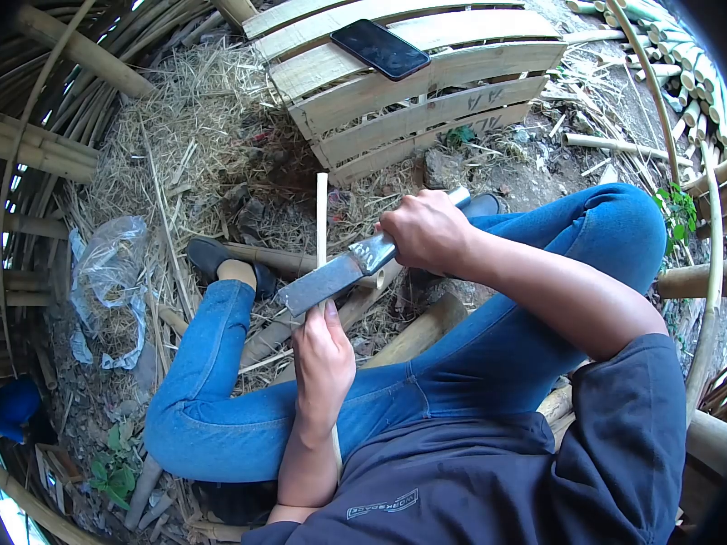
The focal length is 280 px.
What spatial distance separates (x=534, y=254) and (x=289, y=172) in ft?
2.10

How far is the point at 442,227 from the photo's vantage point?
0.30m

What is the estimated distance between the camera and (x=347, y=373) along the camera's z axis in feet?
0.96

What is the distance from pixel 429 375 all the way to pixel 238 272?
46.0 centimetres

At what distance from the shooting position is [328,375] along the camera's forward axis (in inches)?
11.09

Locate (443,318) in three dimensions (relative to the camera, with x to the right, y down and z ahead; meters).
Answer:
(0.165, 0.094, 0.553)

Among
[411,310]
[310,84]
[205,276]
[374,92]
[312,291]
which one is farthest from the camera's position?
[205,276]

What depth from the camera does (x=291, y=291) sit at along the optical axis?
0.971ft

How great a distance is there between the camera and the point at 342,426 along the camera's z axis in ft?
1.24

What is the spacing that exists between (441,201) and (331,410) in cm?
26.6

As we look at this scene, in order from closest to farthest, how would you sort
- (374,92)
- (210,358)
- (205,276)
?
1. (374,92)
2. (210,358)
3. (205,276)

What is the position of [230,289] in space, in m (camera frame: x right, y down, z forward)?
(-0.279, 0.034, 0.542)

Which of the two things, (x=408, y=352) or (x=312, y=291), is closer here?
(x=312, y=291)

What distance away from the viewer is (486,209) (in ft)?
1.91

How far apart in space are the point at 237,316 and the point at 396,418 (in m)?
0.36

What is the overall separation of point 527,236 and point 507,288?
5.54 inches

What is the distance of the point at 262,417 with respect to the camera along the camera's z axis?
344mm

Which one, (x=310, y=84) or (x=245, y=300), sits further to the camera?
(x=245, y=300)

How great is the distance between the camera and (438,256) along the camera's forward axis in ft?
0.99

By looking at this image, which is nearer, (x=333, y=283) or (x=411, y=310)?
(x=333, y=283)

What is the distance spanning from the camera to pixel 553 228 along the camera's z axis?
1.031ft

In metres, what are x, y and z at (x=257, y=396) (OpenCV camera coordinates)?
(-0.159, 0.188, 0.372)

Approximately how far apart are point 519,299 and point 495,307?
0.11 metres
